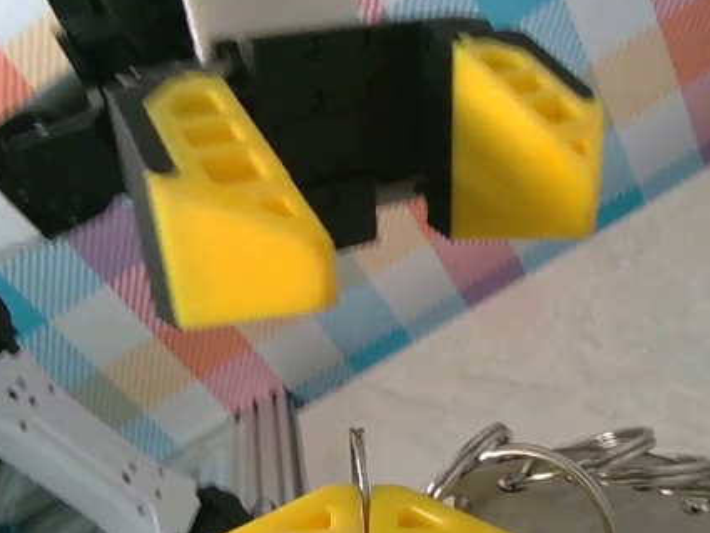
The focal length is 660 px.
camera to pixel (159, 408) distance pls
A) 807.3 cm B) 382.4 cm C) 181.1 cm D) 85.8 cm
D
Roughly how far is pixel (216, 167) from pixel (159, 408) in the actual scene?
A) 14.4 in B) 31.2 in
B
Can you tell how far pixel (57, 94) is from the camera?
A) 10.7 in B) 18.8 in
A
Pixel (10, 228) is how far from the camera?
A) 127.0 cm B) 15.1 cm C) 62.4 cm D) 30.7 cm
D
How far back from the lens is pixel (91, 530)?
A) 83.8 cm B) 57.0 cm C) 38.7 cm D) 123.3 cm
A
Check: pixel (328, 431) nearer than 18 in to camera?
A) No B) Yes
A
